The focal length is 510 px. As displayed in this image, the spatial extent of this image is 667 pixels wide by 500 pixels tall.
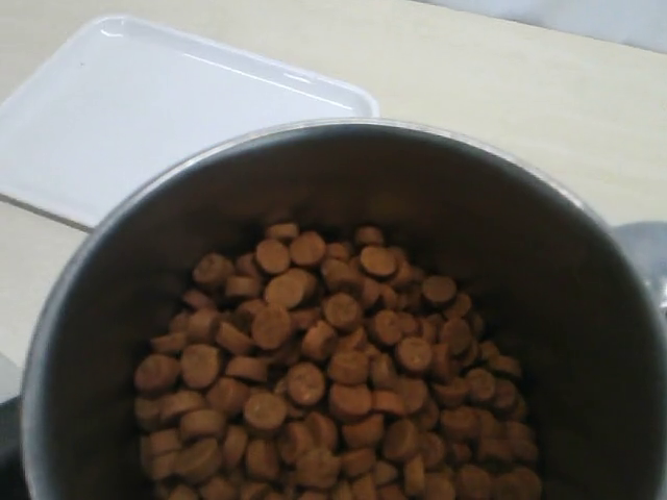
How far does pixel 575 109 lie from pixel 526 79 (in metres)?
0.053

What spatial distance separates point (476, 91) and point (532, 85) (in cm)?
5.6

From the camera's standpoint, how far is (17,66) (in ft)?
1.425

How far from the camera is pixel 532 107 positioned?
0.465 metres

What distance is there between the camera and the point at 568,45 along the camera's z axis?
0.526 metres

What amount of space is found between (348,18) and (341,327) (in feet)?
1.570

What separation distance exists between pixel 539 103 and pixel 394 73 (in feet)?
0.439

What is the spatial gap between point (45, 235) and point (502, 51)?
434mm

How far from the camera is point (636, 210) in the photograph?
406 mm

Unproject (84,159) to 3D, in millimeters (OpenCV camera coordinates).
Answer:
(-183, -52, 382)

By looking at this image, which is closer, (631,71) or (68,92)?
(68,92)

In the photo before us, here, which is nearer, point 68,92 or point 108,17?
point 68,92

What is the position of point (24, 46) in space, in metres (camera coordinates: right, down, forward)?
(-0.268, -0.160, 0.450)

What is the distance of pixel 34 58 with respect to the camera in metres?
0.442

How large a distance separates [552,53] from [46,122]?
1.521 feet

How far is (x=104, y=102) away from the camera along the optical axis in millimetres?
418

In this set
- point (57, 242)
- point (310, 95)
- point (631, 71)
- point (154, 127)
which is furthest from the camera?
point (631, 71)

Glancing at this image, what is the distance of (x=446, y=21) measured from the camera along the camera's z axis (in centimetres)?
53.2

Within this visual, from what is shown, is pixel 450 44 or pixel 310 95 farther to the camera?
pixel 450 44

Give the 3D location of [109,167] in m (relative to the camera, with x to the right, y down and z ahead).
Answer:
(-0.164, -0.046, 0.380)

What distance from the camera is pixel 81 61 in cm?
44.3

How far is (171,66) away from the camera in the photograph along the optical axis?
0.453m

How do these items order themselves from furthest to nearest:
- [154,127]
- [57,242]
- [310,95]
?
1. [310,95]
2. [154,127]
3. [57,242]
